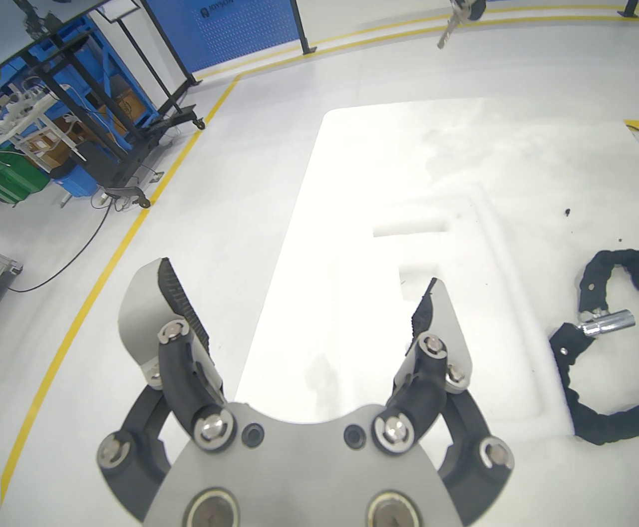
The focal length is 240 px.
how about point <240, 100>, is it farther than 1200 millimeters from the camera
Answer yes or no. yes
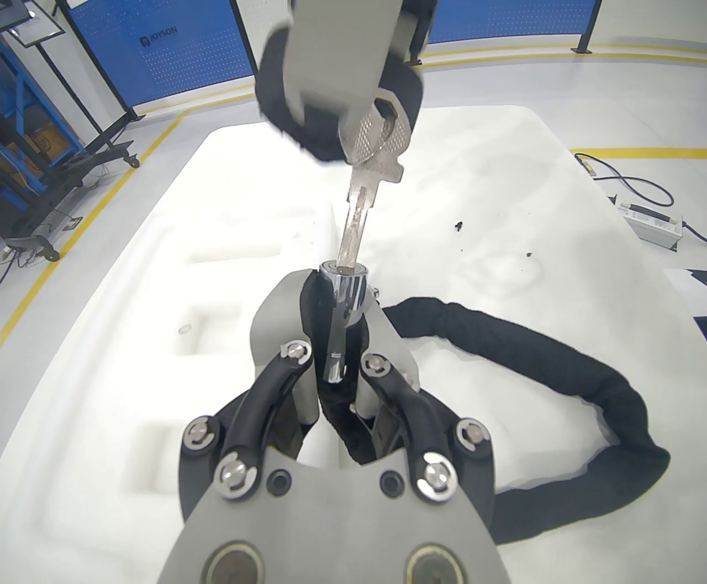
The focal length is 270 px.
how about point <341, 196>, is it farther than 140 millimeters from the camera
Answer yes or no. yes
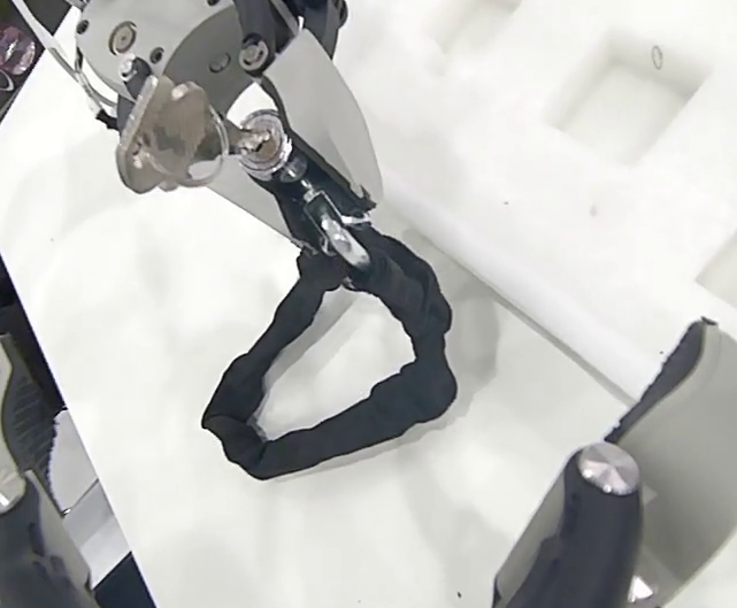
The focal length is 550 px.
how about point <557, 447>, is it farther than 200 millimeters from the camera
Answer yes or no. yes
